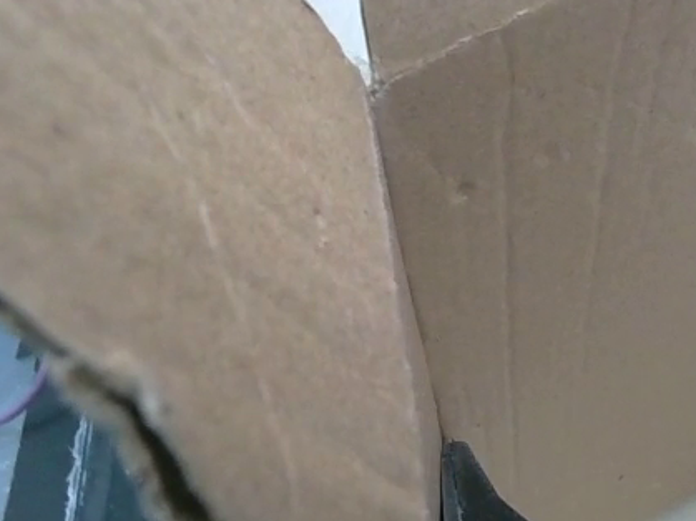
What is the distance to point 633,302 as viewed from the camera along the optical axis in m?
0.17

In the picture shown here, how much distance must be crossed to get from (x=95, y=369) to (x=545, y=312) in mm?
129

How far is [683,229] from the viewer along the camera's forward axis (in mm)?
162

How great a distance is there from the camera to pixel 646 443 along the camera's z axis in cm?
23.7

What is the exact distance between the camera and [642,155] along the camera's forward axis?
5.46 inches

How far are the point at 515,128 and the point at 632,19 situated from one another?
2.6 cm

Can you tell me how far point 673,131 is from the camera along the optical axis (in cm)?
13.8

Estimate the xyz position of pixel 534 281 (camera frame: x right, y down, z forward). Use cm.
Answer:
(4.0, 0.4, 15.0)

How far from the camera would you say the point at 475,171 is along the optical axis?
0.402 feet

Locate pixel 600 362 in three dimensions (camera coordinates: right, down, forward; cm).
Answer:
(6.8, 2.8, 18.7)

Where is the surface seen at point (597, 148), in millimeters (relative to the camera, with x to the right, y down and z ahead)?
(47, -21, 133)

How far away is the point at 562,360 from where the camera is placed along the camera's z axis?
0.581ft

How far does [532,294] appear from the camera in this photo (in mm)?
153

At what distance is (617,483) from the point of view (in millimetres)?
248

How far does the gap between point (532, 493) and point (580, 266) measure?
3.99 inches
